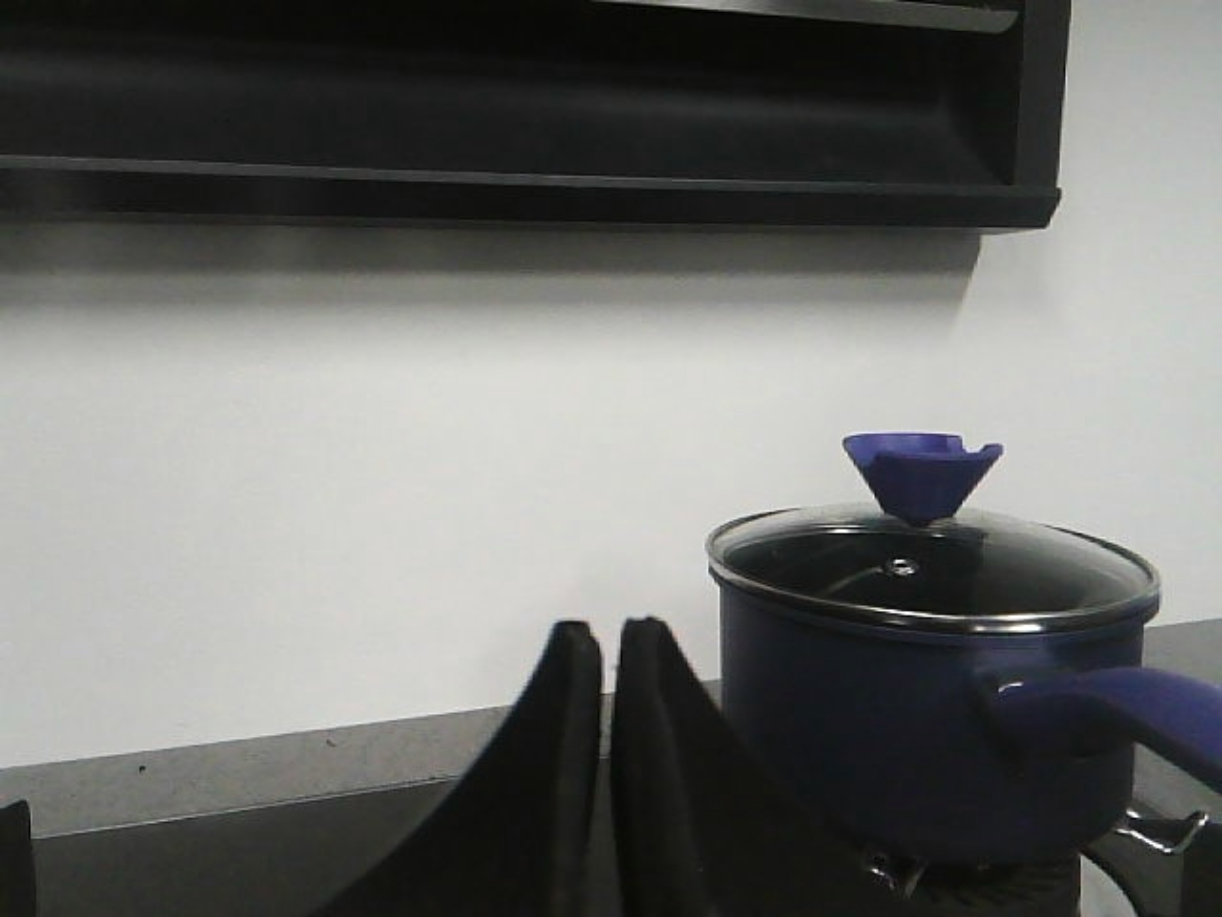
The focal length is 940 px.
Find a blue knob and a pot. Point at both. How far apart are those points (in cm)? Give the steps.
Blue knob: at (923, 476), depth ≈ 35.6 cm
Pot: at (930, 658), depth ≈ 30.0 cm
Difference in the image plane ≈ 5.6 cm
Depth difference = 35.6 − 30.0 = 5.6 cm
Straight-line distance = √(difference in the image plane² + depth difference²) = √(5.6² + 5.6²) = 7.9 cm
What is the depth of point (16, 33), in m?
0.464
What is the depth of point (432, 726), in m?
0.588
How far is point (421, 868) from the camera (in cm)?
6.5
